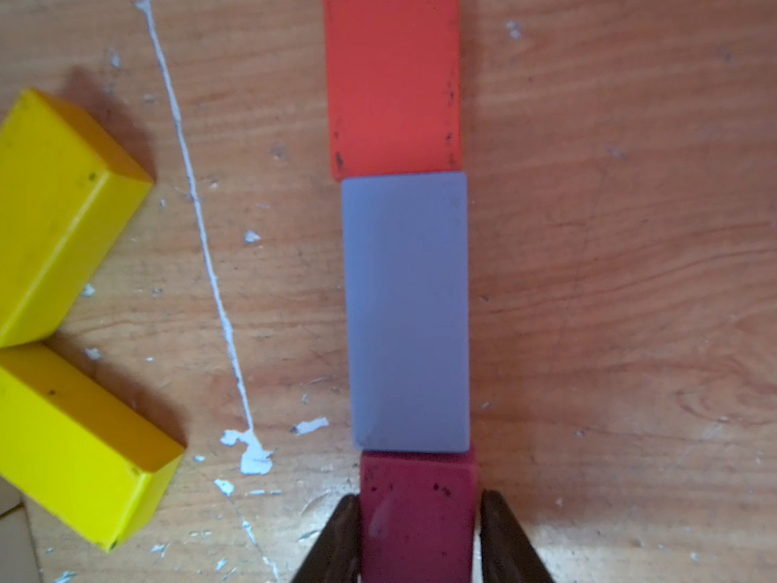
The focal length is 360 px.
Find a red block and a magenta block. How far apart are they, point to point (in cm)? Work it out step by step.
Red block: pixel (393, 84), depth ~ 8.0 cm
Magenta block: pixel (418, 551), depth ~ 8.5 cm
Difference in the image plane ~ 10.0 cm
Depth difference = 8.5 - 8.0 = 0.5 cm
Distance = sqrt(difference in the image plane**2 + depth difference**2) = sqrt(10.0**2 + 0.5**2) = 10.0 cm
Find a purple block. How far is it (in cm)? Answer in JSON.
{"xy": [406, 312], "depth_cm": 8.4}
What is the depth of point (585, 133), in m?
0.09
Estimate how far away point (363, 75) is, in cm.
8.0
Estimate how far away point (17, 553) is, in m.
0.12
